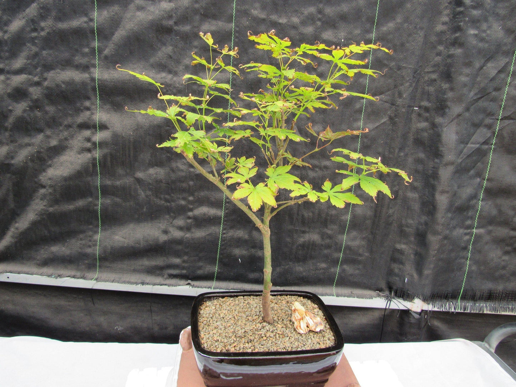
**Question:** Could a parallel gripper set to 2 in close around the white shell piece on gravel located at (305,319)?
**Answer:** yes

